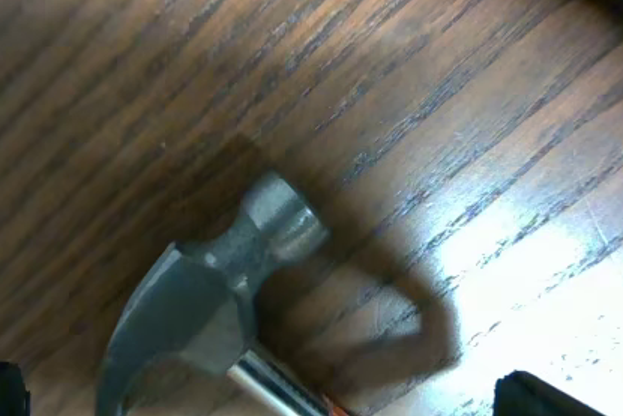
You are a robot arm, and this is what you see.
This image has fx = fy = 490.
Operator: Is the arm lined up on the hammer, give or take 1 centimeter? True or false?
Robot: False.
